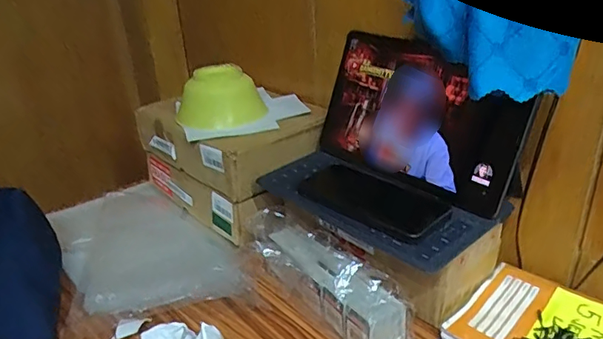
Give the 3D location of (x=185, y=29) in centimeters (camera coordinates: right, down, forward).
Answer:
(-25.0, -30.2, 106.6)

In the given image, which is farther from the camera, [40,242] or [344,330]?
[40,242]

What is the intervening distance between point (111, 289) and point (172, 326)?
12.9cm

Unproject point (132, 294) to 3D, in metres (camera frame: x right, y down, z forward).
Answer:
(-0.206, 0.152, 0.602)

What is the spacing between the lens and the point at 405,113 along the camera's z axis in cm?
60.6

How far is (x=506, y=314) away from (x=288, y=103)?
0.425 m

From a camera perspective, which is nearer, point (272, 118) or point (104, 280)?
point (104, 280)

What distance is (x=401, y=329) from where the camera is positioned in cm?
51.2

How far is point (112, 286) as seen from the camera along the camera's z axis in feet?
1.974

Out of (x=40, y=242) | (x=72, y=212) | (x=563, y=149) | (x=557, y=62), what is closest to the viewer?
(x=557, y=62)

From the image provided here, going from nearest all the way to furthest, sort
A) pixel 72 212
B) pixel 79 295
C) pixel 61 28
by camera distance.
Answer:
pixel 79 295
pixel 72 212
pixel 61 28

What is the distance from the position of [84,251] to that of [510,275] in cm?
55.8

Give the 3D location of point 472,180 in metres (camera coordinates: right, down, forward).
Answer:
(0.189, 0.012, 0.545)

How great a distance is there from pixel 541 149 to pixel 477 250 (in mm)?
127

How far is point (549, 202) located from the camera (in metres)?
0.552

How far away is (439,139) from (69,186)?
1005 millimetres

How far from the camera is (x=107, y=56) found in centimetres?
115.6

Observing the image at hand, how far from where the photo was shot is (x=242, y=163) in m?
0.629

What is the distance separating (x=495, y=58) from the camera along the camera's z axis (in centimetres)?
40.1

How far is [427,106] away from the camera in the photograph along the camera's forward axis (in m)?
0.589

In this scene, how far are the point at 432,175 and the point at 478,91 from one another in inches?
7.29

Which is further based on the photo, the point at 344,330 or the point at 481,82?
the point at 344,330

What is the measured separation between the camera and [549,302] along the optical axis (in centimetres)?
53.9
